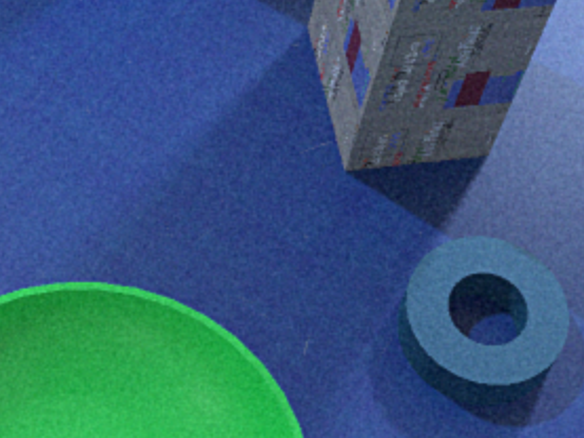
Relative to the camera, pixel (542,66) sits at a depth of 82.9cm.
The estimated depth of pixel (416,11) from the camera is 69.4cm.
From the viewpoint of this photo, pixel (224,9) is 82.0cm away.
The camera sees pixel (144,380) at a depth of 71.3cm.
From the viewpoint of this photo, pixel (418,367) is 74.2cm away.
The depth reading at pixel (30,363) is 70.7cm.
